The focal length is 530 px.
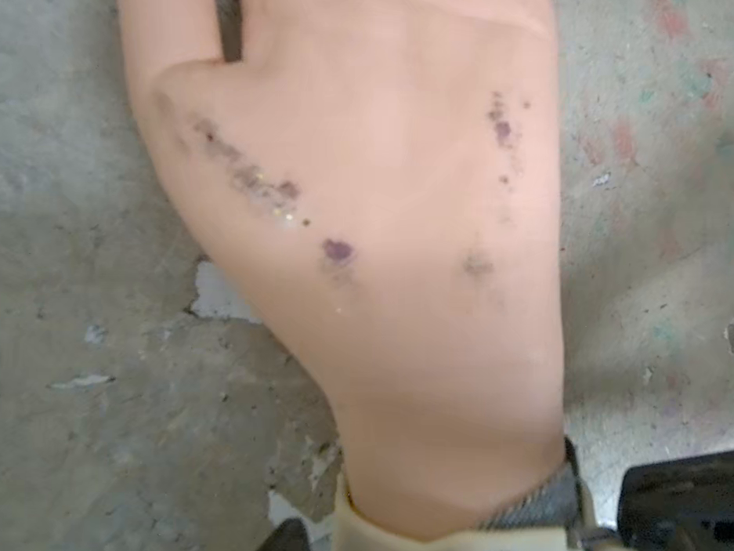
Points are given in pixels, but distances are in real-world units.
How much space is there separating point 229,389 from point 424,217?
64mm

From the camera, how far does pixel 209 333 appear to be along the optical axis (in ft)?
0.44

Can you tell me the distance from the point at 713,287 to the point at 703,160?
42 mm

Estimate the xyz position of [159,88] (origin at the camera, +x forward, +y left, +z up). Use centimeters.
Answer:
(10.7, 3.6, 3.2)

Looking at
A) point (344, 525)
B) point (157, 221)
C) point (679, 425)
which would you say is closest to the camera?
point (344, 525)

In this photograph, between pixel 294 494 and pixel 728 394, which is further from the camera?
pixel 728 394

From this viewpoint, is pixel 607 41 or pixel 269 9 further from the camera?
pixel 607 41

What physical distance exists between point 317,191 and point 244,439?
63 millimetres

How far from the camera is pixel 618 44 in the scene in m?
0.16

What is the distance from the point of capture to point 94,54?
13.3 cm

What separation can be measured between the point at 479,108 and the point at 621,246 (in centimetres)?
8.0

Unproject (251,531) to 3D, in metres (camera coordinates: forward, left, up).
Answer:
(0.134, 0.024, -0.055)

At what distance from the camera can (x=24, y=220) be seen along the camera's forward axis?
0.13 metres

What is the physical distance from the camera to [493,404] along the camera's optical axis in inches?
3.87

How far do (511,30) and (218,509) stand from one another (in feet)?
0.39

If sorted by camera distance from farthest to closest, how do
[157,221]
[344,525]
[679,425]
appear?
1. [679,425]
2. [157,221]
3. [344,525]

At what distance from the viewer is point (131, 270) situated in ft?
0.43

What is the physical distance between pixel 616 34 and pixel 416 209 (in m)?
0.11

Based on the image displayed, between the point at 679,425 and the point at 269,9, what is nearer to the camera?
the point at 269,9

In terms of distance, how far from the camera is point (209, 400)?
134 millimetres

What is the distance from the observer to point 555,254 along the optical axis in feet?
0.35

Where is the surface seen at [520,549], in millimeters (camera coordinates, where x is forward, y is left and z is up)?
(88, -27, -44)

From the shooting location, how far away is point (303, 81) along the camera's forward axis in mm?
105
